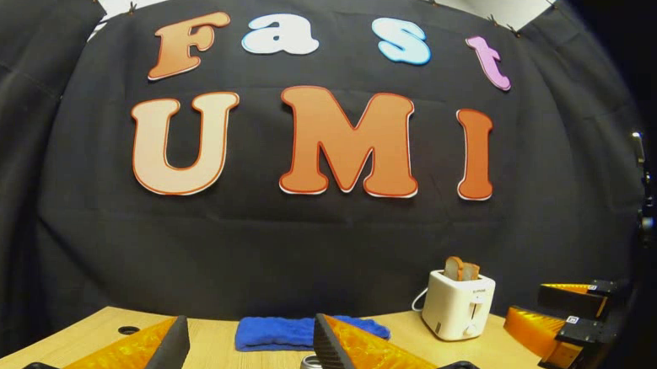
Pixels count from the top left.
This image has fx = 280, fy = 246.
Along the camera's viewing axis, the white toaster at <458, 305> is 49 centimeters out.
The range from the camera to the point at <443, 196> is 74 centimeters.
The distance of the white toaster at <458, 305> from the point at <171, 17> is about 128 centimeters.
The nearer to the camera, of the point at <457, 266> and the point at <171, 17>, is the point at <457, 266>.
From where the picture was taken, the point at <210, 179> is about 58 centimeters away.
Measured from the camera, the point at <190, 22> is 69 centimeters away.
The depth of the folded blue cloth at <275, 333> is 47 centimeters.
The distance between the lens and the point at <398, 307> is 70 centimeters.
